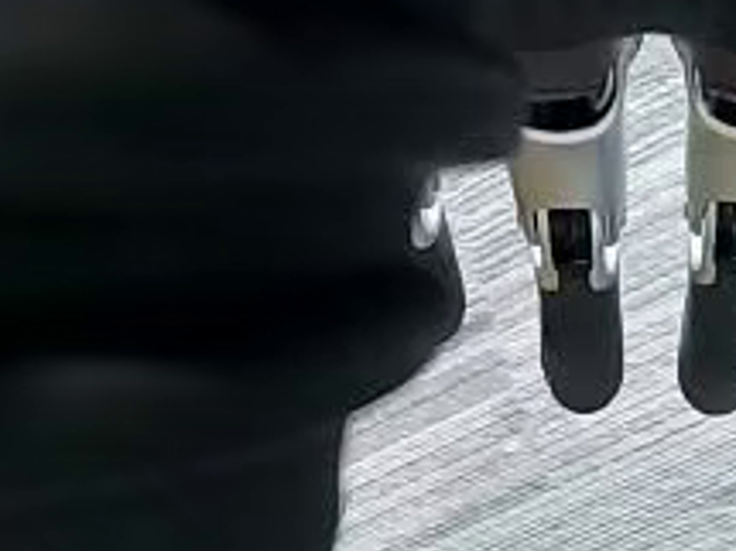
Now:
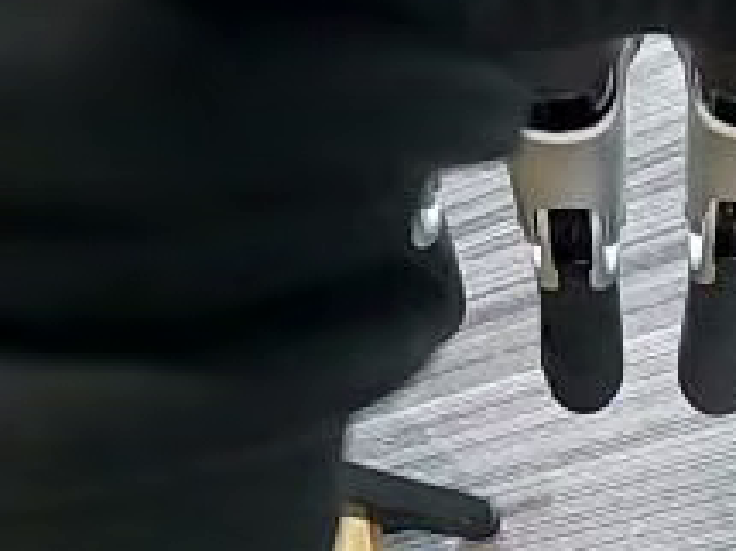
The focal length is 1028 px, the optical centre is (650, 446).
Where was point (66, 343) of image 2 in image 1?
on the gripper
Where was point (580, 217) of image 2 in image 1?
on the gripper
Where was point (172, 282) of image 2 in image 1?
on the gripper
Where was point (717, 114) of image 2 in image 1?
on the gripper
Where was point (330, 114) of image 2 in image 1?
on the gripper
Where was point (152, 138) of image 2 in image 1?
on the gripper
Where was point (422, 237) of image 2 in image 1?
on the gripper
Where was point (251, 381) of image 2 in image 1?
on the gripper
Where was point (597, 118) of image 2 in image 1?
on the gripper
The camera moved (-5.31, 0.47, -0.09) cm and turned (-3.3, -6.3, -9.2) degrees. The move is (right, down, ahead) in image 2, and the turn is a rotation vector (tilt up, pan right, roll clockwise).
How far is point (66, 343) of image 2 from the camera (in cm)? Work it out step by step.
Same point in image 1: it moves with the camera, so can't triangulate
Depth ≈ 4.6 cm
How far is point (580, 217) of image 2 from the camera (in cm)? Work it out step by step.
Same point in image 1: it moves with the camera, so can't triangulate
Depth ≈ 13.8 cm
